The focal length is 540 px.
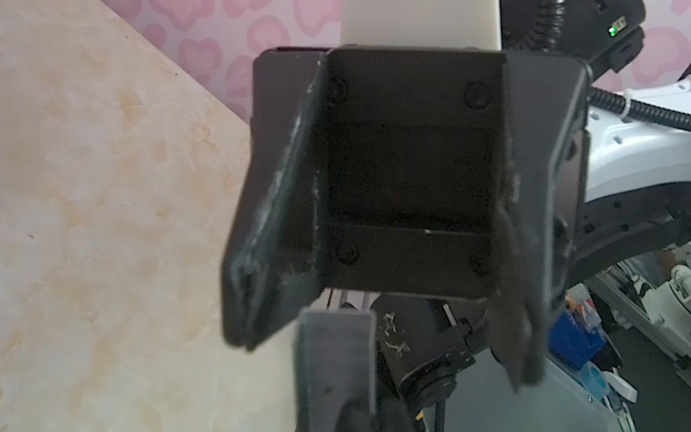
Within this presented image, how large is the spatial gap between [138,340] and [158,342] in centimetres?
1.6

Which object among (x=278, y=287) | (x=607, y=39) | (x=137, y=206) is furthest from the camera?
(x=137, y=206)

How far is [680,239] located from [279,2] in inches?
20.54

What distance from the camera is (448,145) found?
15.4 centimetres

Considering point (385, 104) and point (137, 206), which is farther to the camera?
point (137, 206)

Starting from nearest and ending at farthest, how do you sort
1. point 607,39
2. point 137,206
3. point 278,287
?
1. point 278,287
2. point 607,39
3. point 137,206

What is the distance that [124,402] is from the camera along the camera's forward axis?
413mm

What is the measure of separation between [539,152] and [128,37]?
649mm

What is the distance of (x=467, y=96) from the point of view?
147 mm

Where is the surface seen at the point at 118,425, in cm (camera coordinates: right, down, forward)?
(-15.2, 12.8, 40.1)

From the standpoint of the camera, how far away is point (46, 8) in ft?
1.910

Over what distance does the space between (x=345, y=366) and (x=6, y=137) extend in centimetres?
47.3

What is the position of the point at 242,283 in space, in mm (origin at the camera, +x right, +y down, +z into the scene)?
(-17, 9, 93)

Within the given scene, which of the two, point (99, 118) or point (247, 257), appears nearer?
point (247, 257)

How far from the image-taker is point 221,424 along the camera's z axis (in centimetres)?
45.3

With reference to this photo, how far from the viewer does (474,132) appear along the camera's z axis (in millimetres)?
151

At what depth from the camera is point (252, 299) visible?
9.6cm

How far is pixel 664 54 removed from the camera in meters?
0.635

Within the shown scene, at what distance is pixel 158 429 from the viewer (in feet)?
1.374

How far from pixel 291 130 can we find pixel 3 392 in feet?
1.115

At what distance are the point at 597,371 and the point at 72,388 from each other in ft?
2.590

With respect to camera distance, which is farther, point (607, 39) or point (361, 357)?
point (607, 39)

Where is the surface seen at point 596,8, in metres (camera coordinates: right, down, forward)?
(0.104, -0.080, 0.210)
